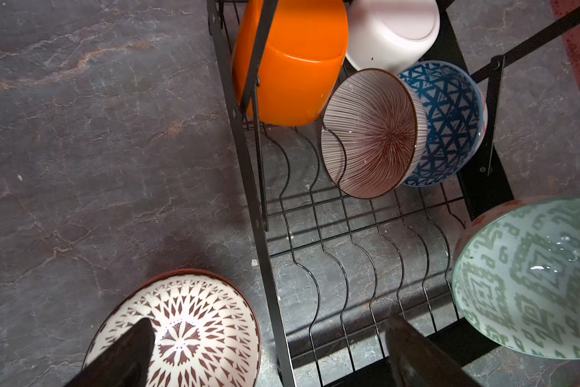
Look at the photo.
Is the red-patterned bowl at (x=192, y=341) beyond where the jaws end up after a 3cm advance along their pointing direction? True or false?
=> true
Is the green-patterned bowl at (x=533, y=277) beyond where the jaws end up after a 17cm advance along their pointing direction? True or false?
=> false
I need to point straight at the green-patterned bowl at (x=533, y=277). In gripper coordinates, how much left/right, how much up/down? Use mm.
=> You'd move 224mm right and 60mm down.
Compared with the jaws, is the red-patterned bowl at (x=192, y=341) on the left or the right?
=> It's left for the red-patterned bowl at (x=192, y=341).
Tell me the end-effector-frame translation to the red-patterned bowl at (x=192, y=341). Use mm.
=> Move the gripper 67mm left, 107mm down and 64mm forward.
